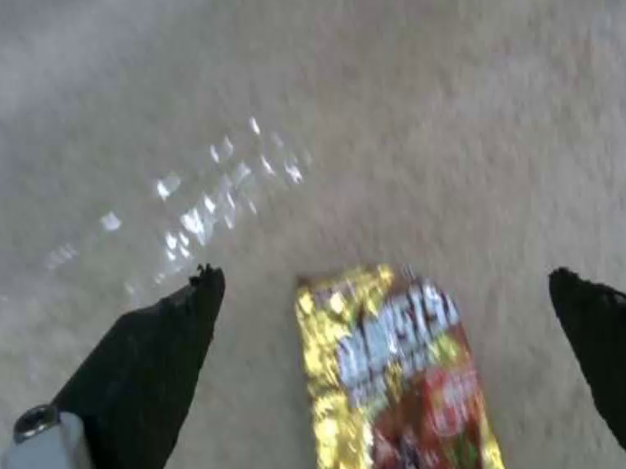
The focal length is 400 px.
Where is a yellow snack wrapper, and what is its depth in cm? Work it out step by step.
Location: (404, 415)
Edge pixels: (313, 429), (482, 396)
Size in pixels = √((482 − 313)² + (429 − 396)²) = 172 px
True size ≈ 6.6 cm
Distance = focal length × true size / size in pixels = 400 × 6.6 / 172 = 15.3 cm
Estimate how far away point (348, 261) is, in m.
0.185
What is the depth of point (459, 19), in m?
0.233
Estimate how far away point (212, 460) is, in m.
0.161
